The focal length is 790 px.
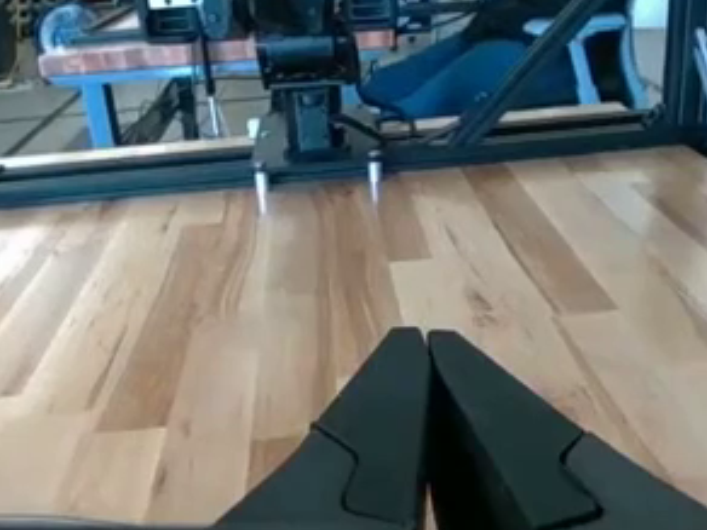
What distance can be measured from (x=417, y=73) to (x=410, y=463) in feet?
6.72

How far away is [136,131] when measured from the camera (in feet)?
6.94

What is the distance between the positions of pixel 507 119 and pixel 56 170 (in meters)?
0.47

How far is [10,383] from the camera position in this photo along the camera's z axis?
0.47 m

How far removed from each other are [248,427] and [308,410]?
3.3 cm

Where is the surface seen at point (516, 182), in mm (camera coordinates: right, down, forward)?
(151, -76, 719)

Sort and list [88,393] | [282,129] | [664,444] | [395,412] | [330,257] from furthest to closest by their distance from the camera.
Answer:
[282,129], [330,257], [88,393], [664,444], [395,412]

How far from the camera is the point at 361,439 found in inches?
2.89

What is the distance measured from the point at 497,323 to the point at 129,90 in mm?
1659

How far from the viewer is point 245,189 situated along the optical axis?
760mm

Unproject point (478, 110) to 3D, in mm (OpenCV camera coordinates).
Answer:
(122, -151, 760)

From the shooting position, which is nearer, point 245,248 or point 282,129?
point 245,248

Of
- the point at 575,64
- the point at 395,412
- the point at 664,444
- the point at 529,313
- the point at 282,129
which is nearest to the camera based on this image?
the point at 395,412

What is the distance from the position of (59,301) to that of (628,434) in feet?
1.31

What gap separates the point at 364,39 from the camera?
22.91 inches

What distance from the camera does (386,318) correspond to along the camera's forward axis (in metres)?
0.51

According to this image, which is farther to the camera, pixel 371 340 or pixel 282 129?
pixel 282 129

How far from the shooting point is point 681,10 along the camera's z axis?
72.2 centimetres

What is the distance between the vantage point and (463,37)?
204.4 centimetres

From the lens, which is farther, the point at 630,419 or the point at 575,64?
the point at 575,64

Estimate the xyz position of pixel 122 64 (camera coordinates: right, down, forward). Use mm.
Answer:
(-521, -455, 1762)

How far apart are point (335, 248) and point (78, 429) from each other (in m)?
0.26

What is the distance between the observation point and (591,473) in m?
0.07
